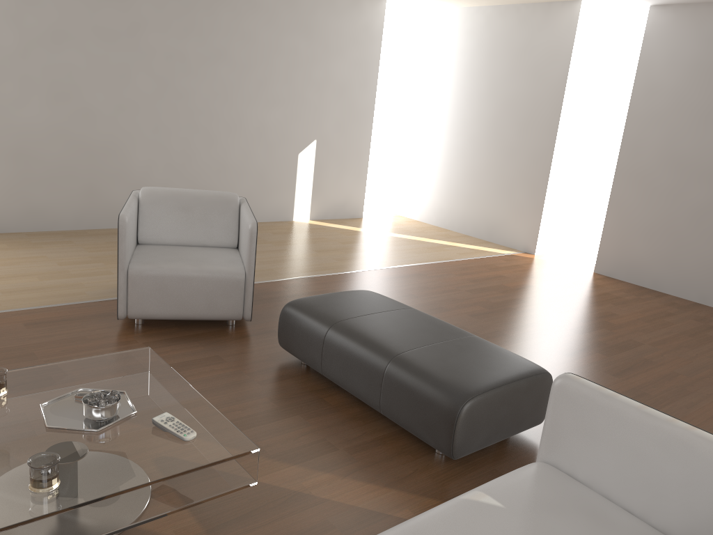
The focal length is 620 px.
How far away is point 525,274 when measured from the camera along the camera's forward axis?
583cm

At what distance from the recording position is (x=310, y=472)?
92.8 inches

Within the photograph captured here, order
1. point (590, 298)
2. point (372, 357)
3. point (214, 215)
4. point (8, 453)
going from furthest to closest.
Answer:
point (590, 298) > point (214, 215) > point (372, 357) > point (8, 453)

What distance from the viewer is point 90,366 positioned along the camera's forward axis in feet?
7.76

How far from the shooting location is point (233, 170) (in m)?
6.48

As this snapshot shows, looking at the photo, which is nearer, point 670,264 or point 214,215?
point 214,215

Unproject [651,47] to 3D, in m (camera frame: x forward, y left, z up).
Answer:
(5.60, -2.67, 2.00)

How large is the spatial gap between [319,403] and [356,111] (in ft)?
16.6

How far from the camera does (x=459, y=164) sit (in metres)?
7.42

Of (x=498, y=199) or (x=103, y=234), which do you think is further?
(x=498, y=199)

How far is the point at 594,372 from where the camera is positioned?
11.9 feet

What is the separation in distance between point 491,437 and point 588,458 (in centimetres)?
79

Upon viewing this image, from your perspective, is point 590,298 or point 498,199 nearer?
point 590,298

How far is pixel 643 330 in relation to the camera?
178 inches

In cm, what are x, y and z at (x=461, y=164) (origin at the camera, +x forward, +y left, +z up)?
(741, -126, 123)

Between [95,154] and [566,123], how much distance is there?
4.65m

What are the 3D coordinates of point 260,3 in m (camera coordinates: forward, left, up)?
(6.18, 0.97, 2.64)

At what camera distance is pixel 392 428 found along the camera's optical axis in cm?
275

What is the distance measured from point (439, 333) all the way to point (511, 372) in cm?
45

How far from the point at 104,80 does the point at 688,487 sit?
5.42 metres

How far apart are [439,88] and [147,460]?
21.6 ft

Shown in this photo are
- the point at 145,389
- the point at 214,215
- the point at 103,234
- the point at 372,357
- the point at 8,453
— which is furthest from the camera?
the point at 103,234

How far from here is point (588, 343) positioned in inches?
162
